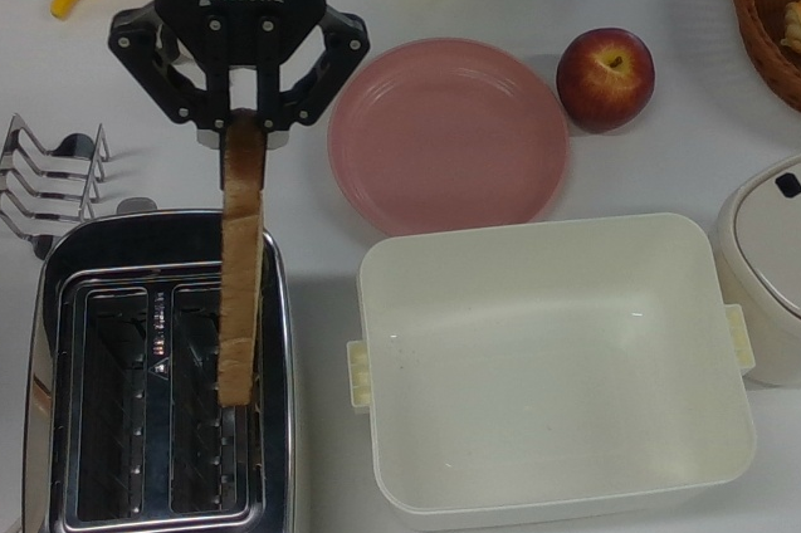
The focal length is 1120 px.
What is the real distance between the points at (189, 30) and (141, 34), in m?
0.025
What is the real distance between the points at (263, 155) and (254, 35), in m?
0.070
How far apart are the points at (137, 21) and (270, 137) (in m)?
0.092
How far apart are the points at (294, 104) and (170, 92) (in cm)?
6.4
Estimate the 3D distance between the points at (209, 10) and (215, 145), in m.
0.079
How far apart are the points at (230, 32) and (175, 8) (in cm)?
2.9
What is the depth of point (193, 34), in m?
0.551
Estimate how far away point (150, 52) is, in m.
0.557
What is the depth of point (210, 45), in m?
0.548
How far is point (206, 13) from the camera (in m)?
0.545
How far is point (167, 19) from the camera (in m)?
0.545
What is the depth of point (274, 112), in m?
0.580
